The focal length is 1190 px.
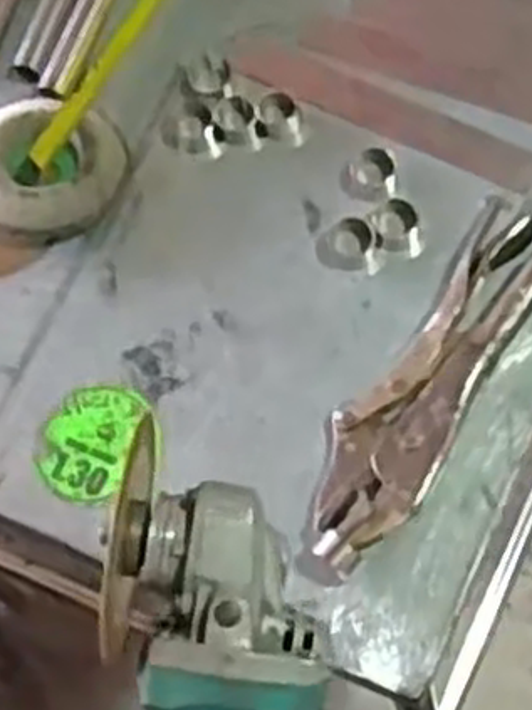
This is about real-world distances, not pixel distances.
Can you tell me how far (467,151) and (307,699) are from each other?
14.72 inches

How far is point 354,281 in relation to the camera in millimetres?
661

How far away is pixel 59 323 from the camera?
0.674 m

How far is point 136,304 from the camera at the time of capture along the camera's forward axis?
671 millimetres

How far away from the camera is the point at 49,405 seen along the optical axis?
655 mm

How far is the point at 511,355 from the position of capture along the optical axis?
2.034ft

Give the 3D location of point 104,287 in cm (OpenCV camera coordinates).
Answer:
(-8.7, -3.5, 67.8)

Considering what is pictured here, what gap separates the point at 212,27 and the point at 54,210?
0.150 metres

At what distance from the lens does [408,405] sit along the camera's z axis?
606mm

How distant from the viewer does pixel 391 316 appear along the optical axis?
2.128 ft

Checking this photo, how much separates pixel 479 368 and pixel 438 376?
2.1 cm

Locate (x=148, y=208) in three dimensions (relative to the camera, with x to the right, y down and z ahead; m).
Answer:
(-0.064, -0.080, 0.692)

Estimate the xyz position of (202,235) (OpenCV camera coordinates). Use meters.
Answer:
(-0.034, -0.065, 0.683)

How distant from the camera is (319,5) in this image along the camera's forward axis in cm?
73.1

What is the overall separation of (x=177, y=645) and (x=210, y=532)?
42mm

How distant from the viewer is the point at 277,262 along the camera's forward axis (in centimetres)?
67.2
